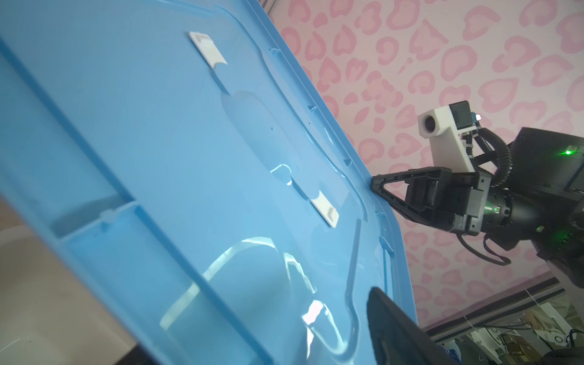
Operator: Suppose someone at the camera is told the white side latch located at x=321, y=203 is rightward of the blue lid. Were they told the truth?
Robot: Yes
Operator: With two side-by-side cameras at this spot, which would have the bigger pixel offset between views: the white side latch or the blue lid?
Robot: The blue lid
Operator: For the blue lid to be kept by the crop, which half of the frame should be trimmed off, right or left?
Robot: Right
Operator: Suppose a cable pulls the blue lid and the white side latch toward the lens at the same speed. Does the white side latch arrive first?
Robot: No
